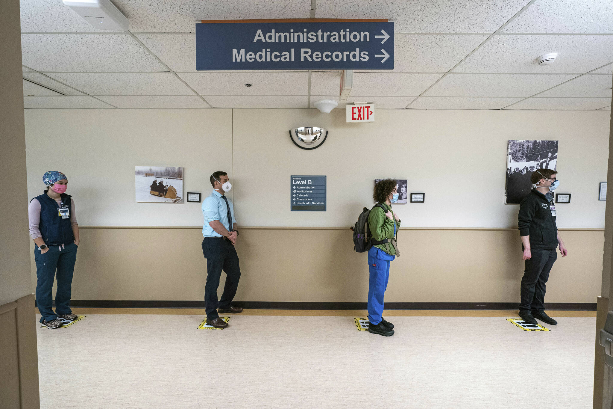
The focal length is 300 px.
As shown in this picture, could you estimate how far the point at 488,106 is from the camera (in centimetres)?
370

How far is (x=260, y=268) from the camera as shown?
12.9 feet

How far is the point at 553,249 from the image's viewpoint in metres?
3.56

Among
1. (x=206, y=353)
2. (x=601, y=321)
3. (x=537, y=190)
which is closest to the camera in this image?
(x=601, y=321)

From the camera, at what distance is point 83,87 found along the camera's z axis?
3094mm

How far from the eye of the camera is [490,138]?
391 cm

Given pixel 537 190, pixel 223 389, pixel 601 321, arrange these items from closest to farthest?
1. pixel 601 321
2. pixel 223 389
3. pixel 537 190

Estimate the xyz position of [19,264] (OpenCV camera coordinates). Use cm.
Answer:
(-103, 22, 107)

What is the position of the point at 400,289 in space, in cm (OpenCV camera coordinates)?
(125, 113, 396)

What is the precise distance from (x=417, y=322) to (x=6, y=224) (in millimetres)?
3695

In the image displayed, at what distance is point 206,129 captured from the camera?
3.89 metres

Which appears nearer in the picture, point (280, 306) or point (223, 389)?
point (223, 389)

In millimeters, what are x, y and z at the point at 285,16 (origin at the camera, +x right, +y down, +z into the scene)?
(-128, -1169, 1861)

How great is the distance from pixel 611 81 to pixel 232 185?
4242 millimetres

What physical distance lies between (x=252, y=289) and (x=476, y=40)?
3487 mm

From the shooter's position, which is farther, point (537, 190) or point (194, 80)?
point (537, 190)

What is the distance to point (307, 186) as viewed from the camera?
12.8 feet

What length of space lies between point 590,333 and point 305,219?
136 inches

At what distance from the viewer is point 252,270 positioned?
3.94 metres

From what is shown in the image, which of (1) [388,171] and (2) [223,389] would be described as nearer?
(2) [223,389]

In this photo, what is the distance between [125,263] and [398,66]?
156 inches

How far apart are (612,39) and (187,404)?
12.9 feet

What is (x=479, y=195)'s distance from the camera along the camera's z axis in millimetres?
3967
